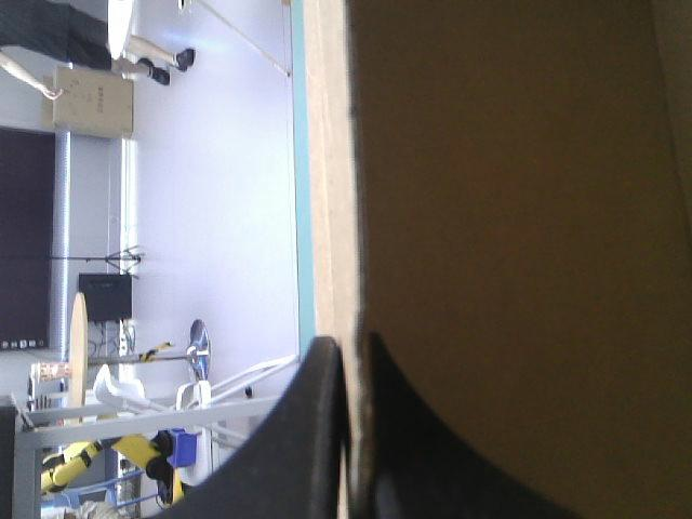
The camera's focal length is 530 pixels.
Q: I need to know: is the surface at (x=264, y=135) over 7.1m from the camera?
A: No.
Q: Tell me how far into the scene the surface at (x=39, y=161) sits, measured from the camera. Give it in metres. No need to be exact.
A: 4.9m.
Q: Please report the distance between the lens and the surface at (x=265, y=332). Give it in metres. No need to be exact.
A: 3.0m.
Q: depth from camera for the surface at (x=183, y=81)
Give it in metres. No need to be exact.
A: 4.5m.
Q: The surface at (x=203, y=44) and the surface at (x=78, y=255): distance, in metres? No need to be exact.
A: 2.4m.
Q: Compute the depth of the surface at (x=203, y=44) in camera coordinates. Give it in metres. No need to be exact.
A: 4.1m.
